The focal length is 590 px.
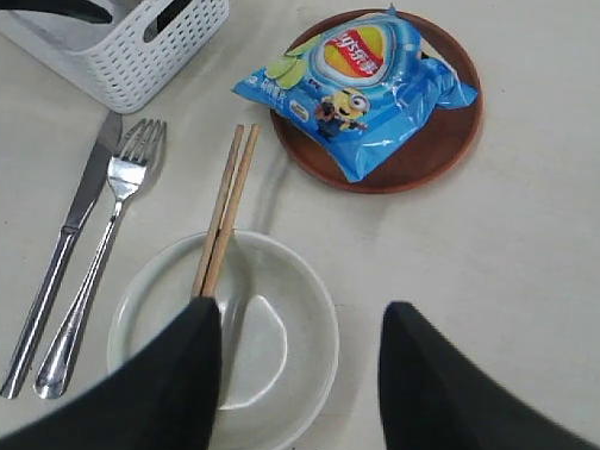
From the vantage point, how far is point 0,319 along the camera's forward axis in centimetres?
38.8

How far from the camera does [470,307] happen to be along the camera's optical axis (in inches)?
14.96

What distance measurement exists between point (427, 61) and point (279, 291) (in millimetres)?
169

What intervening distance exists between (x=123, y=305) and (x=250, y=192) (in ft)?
0.399

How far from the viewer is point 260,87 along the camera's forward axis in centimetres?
40.1

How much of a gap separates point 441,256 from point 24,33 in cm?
34.6

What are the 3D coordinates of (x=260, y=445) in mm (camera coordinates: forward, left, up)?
(321, 21, -118)

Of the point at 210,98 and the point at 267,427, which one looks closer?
the point at 267,427

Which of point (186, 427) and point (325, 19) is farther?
point (325, 19)

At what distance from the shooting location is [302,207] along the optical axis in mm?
406

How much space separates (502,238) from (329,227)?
4.51 inches

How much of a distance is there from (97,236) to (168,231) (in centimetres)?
4.9

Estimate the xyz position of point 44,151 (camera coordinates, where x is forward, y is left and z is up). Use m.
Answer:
(0.428, 0.188, 0.054)

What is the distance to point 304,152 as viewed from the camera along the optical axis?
0.404 m

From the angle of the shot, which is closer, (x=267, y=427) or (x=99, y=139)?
(x=267, y=427)

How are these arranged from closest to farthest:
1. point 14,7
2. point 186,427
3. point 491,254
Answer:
1. point 186,427
2. point 14,7
3. point 491,254

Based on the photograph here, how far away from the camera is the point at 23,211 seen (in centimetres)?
41.3

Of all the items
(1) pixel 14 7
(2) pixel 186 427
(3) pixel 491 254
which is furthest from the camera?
(3) pixel 491 254

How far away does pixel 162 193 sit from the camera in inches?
16.28

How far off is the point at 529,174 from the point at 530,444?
36.6 cm

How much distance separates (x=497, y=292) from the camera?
0.382 meters

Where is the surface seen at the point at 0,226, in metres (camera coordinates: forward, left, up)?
(0.410, 0.210, -0.001)

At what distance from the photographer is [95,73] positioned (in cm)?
36.2
